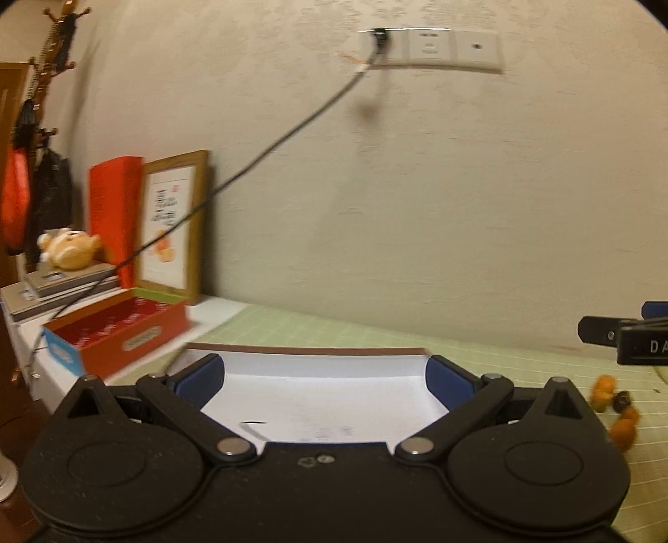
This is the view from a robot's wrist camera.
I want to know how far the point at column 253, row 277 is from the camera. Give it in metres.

0.681

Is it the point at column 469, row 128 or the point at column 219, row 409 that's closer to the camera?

point at column 219, row 409

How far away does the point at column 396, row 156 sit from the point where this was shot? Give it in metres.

0.504

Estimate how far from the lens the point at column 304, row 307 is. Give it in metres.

0.649

